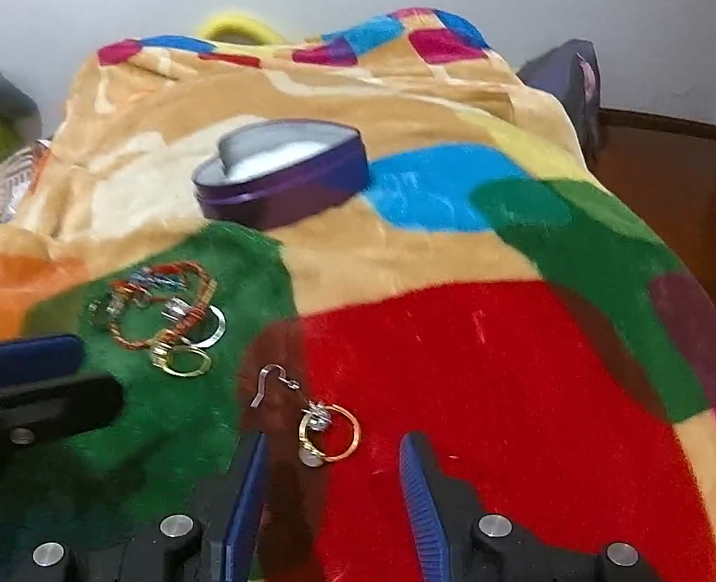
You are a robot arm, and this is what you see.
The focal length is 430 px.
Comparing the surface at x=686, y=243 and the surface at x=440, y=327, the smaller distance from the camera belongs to the surface at x=440, y=327.
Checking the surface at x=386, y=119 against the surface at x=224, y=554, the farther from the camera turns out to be the surface at x=386, y=119.
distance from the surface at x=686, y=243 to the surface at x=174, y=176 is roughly 1321 millimeters
